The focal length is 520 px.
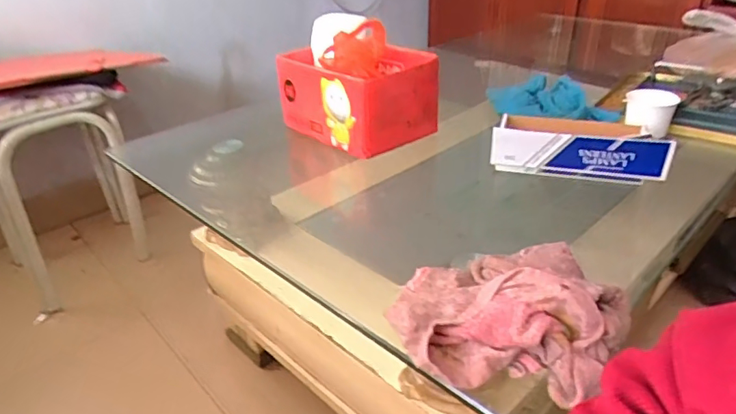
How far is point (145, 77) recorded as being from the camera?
1.50m

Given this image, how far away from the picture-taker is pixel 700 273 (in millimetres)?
1129

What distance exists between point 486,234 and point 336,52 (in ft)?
1.53

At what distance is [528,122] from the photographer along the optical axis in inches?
30.93

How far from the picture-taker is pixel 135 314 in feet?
3.80

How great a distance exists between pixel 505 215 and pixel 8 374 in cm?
102.5

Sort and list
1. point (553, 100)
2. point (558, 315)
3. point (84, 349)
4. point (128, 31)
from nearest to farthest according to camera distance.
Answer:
point (558, 315)
point (553, 100)
point (84, 349)
point (128, 31)

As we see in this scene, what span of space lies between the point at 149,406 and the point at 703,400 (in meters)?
0.99

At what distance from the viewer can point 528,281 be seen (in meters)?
0.45

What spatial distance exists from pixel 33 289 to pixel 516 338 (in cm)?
119.6

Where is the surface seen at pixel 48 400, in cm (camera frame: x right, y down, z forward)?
(-60.2, 36.6, 97.3)

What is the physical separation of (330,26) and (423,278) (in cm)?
48.1

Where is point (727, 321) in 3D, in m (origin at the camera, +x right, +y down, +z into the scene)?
(0.198, 0.063, 0.286)

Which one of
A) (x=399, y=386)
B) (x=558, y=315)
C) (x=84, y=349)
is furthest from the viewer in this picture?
(x=84, y=349)

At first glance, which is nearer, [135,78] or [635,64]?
[135,78]

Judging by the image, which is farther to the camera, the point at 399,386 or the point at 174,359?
the point at 174,359

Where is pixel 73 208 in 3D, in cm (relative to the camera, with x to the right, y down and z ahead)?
(-88.1, 0.5, 156.3)

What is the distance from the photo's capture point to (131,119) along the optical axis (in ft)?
5.16

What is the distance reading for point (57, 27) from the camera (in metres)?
1.45

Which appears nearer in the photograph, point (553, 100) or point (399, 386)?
point (399, 386)

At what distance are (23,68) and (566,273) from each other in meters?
1.08

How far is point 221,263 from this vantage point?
89.0cm

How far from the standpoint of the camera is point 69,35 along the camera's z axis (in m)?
1.46
